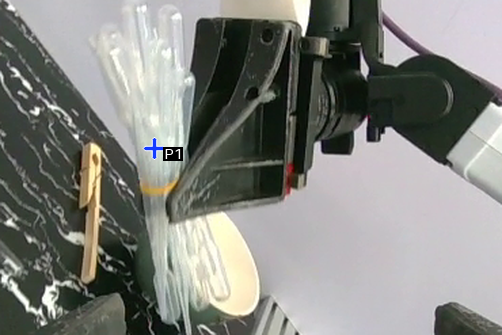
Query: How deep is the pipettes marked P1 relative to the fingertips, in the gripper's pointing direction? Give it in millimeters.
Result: 111 millimeters.
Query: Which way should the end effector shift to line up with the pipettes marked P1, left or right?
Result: Left.
